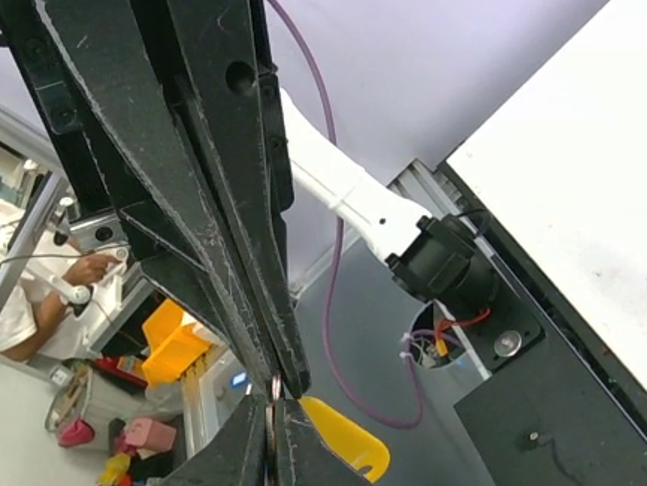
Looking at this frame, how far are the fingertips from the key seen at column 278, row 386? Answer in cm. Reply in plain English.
The fingertips are 0.6 cm from the key seen at column 278, row 386.
